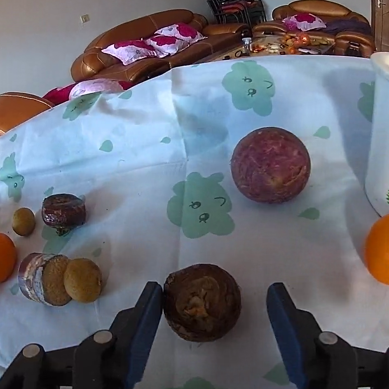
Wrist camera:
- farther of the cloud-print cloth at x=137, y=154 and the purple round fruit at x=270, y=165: The cloud-print cloth.
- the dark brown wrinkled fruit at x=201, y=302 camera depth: 0.109m.
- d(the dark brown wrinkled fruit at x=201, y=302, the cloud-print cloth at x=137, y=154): 0.157m.
